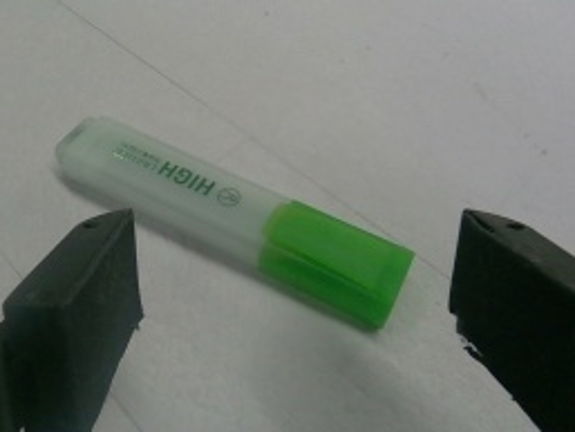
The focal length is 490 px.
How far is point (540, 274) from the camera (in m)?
0.07
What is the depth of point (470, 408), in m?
0.13
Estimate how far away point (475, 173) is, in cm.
17.5
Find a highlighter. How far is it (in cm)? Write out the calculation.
Pixel: (227, 216)
Edges: (60, 145), (397, 295)
Apparent size = √((397 − 60)² + (295 − 145)²) = 369 px
True size ≈ 11.8 cm
Distance = focal length × true size / apparent size = 490 × 11.8 / 369 = 15.7 cm
